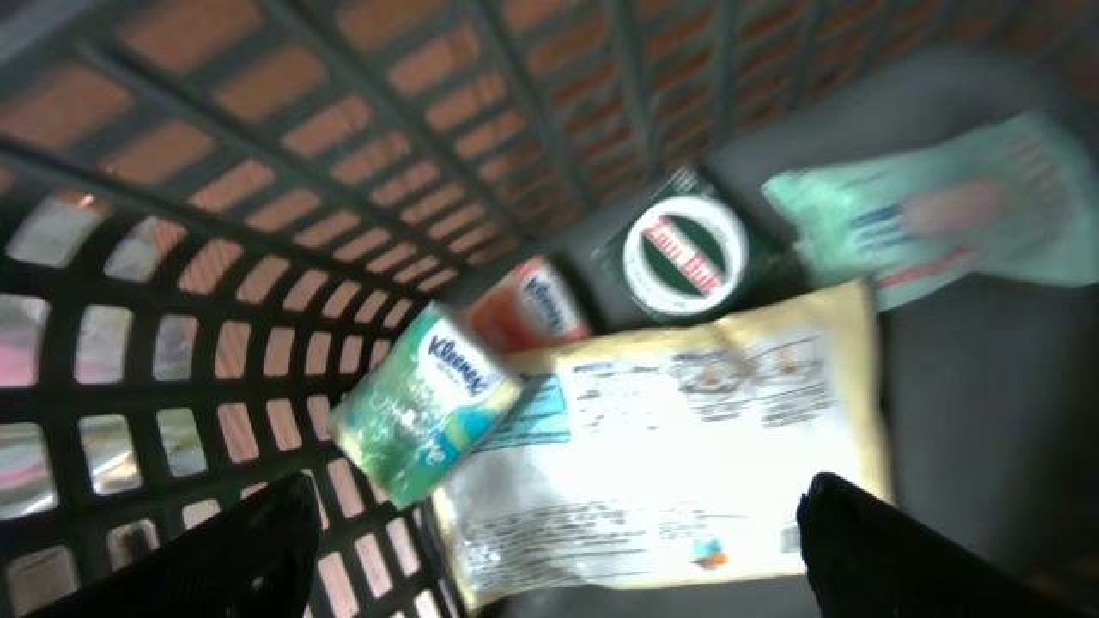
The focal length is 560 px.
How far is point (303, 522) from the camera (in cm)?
9.2
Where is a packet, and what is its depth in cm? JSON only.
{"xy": [631, 486], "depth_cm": 24.7}
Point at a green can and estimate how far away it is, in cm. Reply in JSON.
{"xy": [689, 256], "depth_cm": 26.5}
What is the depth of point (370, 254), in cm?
23.9
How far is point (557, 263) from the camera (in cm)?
30.1
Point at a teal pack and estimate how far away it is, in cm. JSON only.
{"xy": [430, 402], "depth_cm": 22.7}
